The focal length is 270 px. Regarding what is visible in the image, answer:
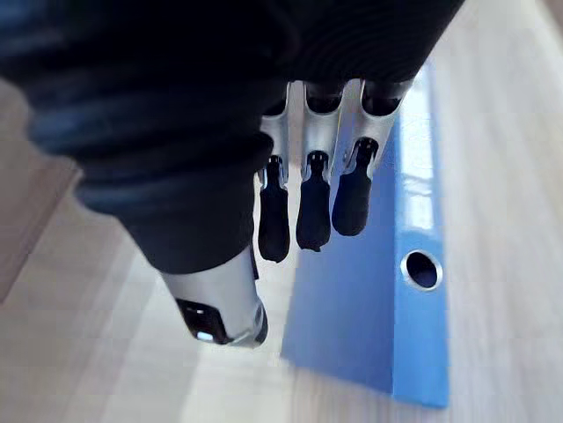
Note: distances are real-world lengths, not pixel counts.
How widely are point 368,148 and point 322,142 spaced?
0.070ft

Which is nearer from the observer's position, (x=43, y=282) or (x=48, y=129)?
(x=48, y=129)

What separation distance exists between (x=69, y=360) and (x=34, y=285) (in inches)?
4.24

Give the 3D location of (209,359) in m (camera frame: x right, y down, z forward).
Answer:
(-0.086, 0.186, 0.354)

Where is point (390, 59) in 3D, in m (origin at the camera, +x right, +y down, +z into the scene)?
(0.030, -0.042, 0.069)

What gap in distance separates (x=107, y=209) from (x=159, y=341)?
350 mm

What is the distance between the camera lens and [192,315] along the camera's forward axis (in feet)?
0.298

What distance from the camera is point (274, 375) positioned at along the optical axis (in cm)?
36.6

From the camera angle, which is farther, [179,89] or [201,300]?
[201,300]

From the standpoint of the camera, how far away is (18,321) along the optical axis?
0.317 m

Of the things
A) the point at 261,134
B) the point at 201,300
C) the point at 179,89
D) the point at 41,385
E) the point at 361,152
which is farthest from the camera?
the point at 41,385

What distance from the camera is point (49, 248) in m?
0.357

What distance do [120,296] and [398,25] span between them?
1.331 ft

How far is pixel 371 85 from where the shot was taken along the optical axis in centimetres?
9.0

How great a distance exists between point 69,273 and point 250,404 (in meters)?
0.295

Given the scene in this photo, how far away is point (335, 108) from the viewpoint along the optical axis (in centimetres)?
11.4

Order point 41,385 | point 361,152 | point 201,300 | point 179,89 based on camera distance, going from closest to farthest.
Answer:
point 179,89, point 201,300, point 361,152, point 41,385

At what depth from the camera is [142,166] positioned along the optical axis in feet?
0.166

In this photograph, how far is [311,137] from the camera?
125mm

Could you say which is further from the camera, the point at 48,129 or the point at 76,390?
the point at 76,390

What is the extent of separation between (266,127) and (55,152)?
0.077 m

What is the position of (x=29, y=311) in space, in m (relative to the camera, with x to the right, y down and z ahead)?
(-0.305, 0.112, 0.324)

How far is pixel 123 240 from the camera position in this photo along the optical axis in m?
0.386
